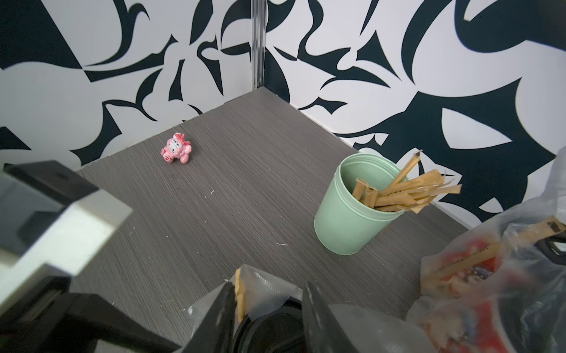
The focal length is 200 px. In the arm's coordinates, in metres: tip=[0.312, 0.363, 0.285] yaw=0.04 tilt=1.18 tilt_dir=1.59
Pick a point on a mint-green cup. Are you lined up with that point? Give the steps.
Mint-green cup: at (348, 223)
Going straight down, the gripper lands at: (264, 339)
Offset right in the image: about 0.121 m
Offset up in the image: about 0.124 m
Image right, in the arm's axes = (cos(yaw), sin(yaw)) = (cos(0.04), sin(0.04)) = (0.999, 0.040)
Image up, in the arm's axes = (-sin(yaw), cos(yaw)) = (-0.040, 0.999)
Move = offset right * image right + offset up * image up = 0.121 * (0.999, 0.040) + 0.124 * (-0.040, 0.999) = (0.116, 0.129) m
New position = tip + move = (0.312, 0.363) + (0.116, 0.129) = (0.428, 0.492) m
Length of the move = sqrt(0.116^2 + 0.129^2) = 0.173 m
Lined up (within 0.02 m)? 0.173 >= 0.02, so no
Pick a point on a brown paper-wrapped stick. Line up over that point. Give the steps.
Brown paper-wrapped stick: at (399, 197)
Going straight down, the gripper lands at: (264, 339)
Offset right in the image: about 0.137 m
Offset up in the image: about 0.101 m
Image right, in the arm's axes = (cos(yaw), sin(yaw)) = (cos(0.04), sin(0.04)) = (0.999, 0.040)
Image up, in the arm's axes = (-sin(yaw), cos(yaw)) = (-0.040, 0.999)
Move = offset right * image right + offset up * image up = 0.137 * (0.999, 0.040) + 0.101 * (-0.040, 0.999) = (0.133, 0.106) m
New position = tip + move = (0.312, 0.363) + (0.133, 0.106) = (0.445, 0.469) m
Length of the move = sqrt(0.133^2 + 0.106^2) = 0.170 m
Lined up to begin with (within 0.02 m)? 0.170 >= 0.02, so no
